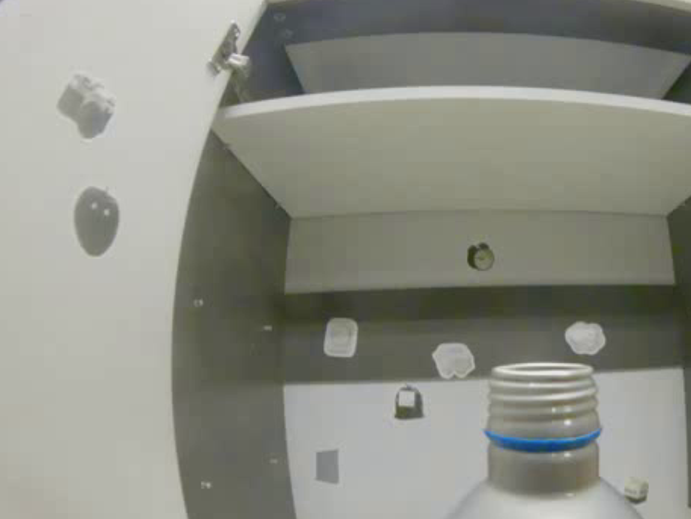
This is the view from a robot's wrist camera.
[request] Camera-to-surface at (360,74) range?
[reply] ~21.5 in
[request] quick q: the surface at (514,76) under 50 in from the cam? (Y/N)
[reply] Y
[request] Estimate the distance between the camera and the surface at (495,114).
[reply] ~14.5 in
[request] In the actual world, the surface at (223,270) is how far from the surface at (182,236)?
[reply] ~3.1 in
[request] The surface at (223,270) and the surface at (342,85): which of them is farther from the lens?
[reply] the surface at (342,85)
